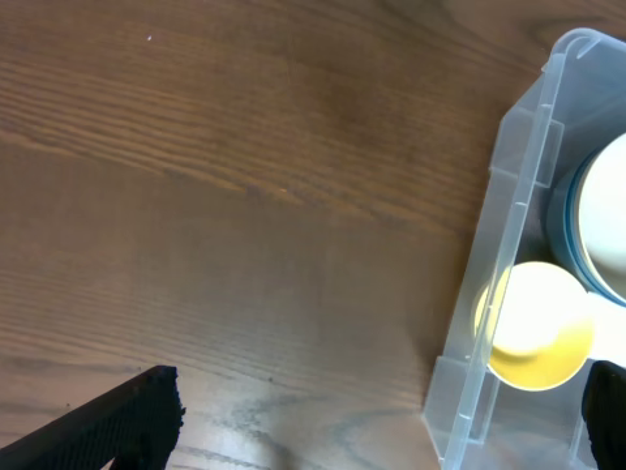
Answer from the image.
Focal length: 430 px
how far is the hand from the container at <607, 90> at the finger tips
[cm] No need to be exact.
~40 cm.
